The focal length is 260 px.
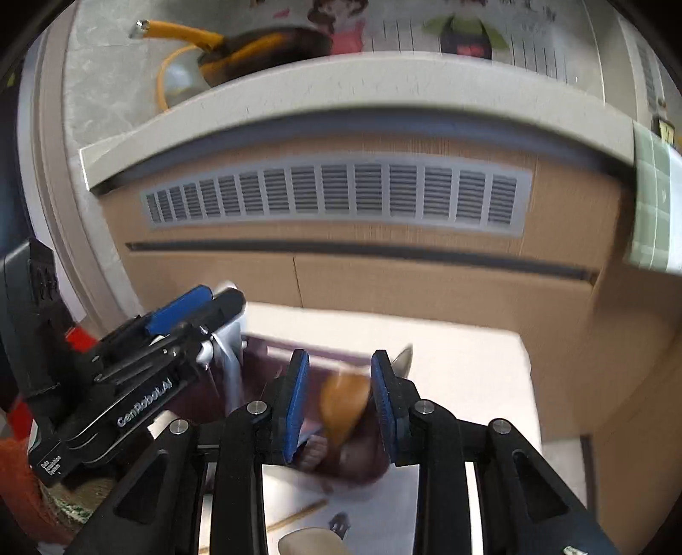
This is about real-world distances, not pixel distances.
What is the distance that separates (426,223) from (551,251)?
16.9 centimetres

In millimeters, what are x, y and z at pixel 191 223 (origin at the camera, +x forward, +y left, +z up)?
(365, 239, 107)

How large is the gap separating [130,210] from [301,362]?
0.531 meters

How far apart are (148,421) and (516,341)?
0.402m

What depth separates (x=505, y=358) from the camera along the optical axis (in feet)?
0.936

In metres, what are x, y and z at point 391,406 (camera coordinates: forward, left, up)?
(0.078, -0.017, -0.037)

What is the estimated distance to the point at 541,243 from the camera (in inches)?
9.56

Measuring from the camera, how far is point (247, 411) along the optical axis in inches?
2.91

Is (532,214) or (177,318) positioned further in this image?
(532,214)

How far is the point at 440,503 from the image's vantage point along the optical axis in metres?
0.040

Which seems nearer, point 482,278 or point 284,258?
point 482,278

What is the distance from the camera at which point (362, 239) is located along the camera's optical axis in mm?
310

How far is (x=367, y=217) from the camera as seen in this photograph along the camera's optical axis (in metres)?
0.293

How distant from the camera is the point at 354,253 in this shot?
33.6cm

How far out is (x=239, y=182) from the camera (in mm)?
305

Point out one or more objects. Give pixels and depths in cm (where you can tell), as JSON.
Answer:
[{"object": "wooden spoon", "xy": [343, 406]}, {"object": "thin wooden stick", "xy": [299, 515], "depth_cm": 16.8}, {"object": "pale counter", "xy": [341, 81], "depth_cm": 19.1}, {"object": "white spoon handle", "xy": [232, 367]}]

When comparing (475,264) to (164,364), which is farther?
(475,264)

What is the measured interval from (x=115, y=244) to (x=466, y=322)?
2.482 ft
